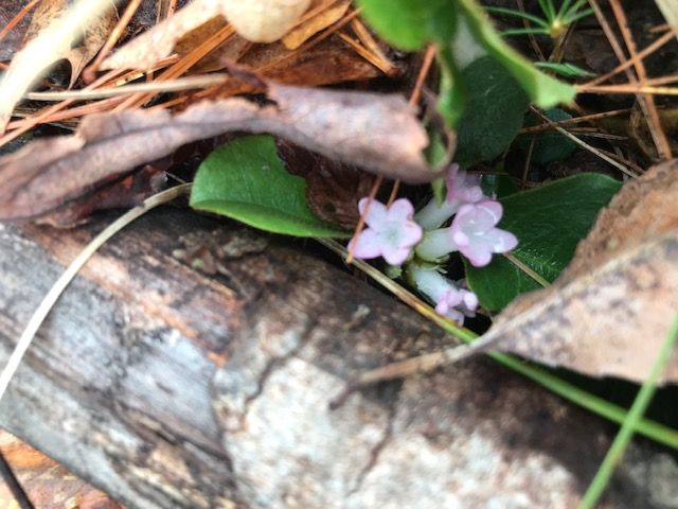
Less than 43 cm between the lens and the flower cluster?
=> Yes
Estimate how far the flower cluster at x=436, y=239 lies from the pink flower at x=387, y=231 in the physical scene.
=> 1.4 cm
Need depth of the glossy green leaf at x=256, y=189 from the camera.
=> 20.0 cm
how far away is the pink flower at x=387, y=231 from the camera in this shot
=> 20.6 cm
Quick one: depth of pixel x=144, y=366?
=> 18.8 cm
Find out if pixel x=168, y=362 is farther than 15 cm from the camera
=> Yes
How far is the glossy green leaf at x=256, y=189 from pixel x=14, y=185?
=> 4.2 cm
